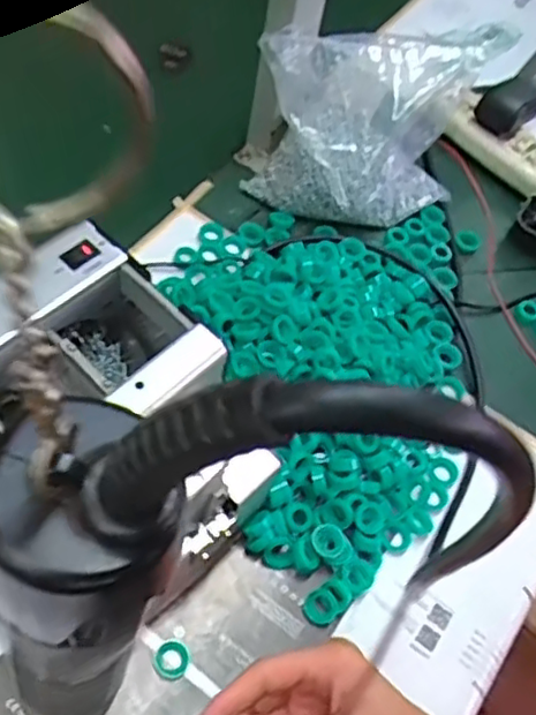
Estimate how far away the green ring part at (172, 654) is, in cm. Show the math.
Edge pixels: (171, 639), (171, 681)
Real span ≈ 2.6 cm
Span in pixels = 681 - 639 = 42 px
Focal length ≈ 760 px
Depth = focal length × real span / span in pixels = 760 × 2.6 / 42 = 47.0 cm
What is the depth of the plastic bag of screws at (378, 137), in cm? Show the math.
Edge pixels: (259, 39), (515, 39)
Real span ≈ 21.5 cm
Span in pixels = 515 - 259 = 256 px
Depth = focal length × real span / span in pixels = 760 × 21.5 / 256 = 63.8 cm
